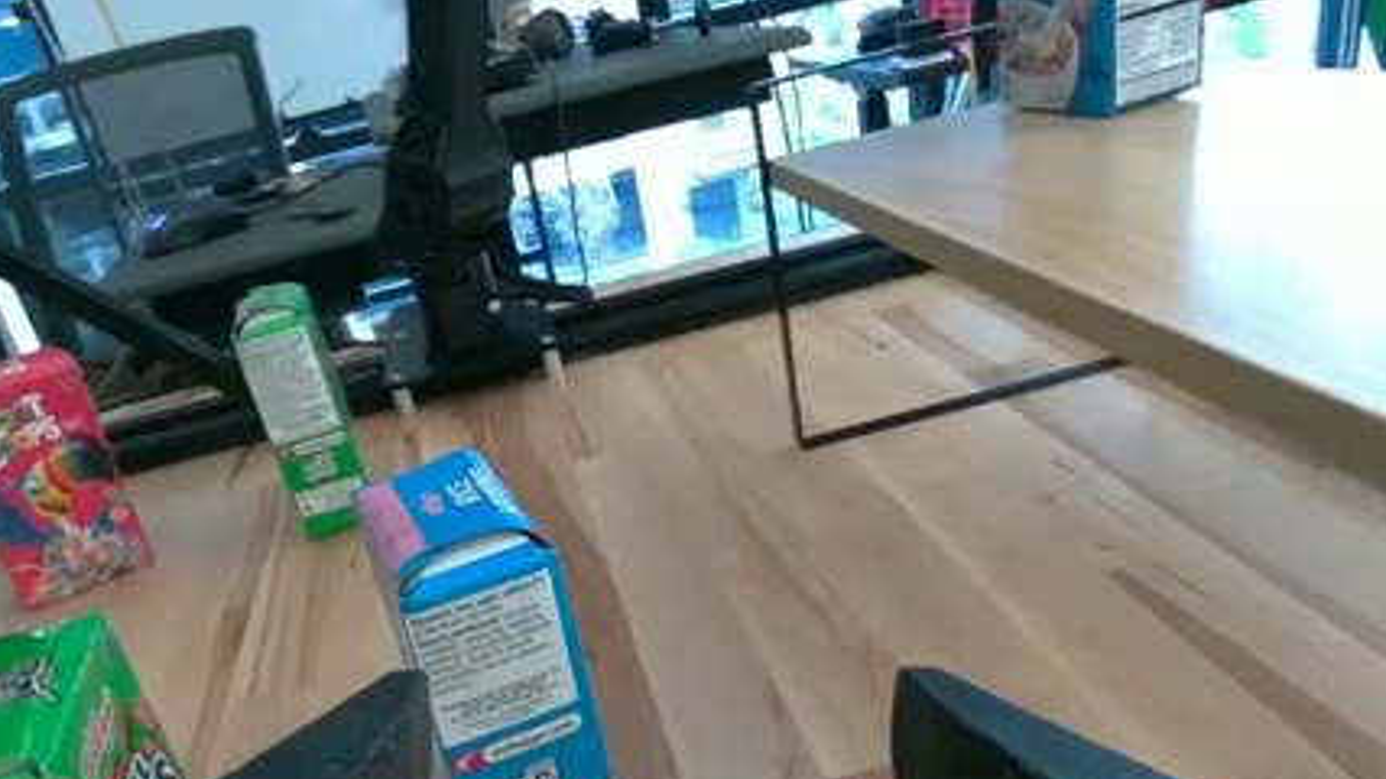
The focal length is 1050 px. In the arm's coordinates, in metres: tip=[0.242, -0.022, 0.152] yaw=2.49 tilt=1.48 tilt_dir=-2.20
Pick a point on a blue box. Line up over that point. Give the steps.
Blue box: pixel (1098, 4)
Spot straight below the gripper: below the picture
Offset right in the picture ~ 0.197 m
Offset up in the picture ~ 0.352 m
Picture right, in the arm's axes = (cos(yaw), sin(yaw)) = (cos(2.49), sin(2.49)) = (-0.795, 0.606)
Picture up, in the arm's axes = (-sin(yaw), cos(yaw)) = (-0.606, -0.795)
Move = offset right * picture right + offset up * picture up = 0.197 * (-0.795, 0.606) + 0.352 * (-0.606, -0.795) = (-0.370, -0.160) m
Target = tip + move = (0.242, -0.022) + (-0.370, -0.160) = (-0.128, -0.182) m
Length of the move = sqrt((-0.370)**2 + (-0.160)**2) = 0.403 m
Lined up before moving (within 0.02 m)? 0.403 >= 0.02, so no
